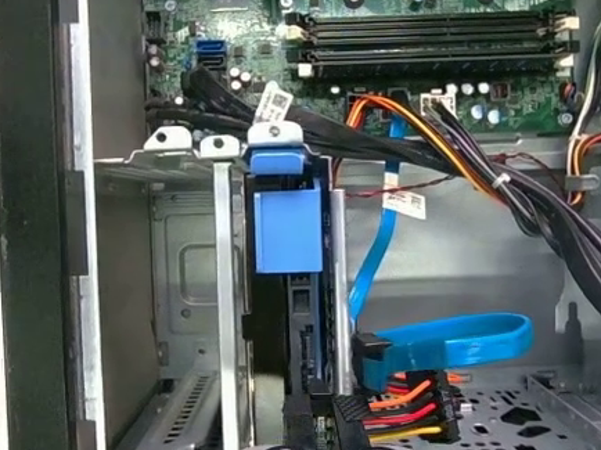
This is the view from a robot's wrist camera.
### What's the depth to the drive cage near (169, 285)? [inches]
13.0 inches.

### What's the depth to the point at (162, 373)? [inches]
12.9 inches.

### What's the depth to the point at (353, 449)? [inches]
4.9 inches.

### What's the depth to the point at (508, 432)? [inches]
10.6 inches.

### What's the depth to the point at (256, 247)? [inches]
6.9 inches.

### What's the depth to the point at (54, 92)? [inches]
6.2 inches.

